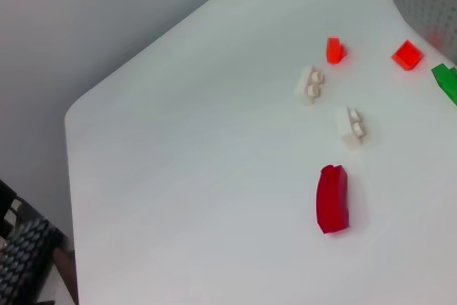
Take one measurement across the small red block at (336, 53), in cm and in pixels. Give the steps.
Real size ≈ 2.2 cm
Endpoints: (336, 37), (336, 64)
Size in pixels = 64 - 37 = 27 px
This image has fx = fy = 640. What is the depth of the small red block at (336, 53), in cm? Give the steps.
Distance = focal length * real size / size in pixels = 640 * 2.2 / 27 = 52.1 cm
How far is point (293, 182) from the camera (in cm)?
45.3
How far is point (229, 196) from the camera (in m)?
0.483
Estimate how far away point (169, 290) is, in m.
0.445
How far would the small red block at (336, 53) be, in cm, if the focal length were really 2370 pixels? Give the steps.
Distance = focal length * real size / size in pixels = 2370 * 2.2 / 27 = 193.1 cm
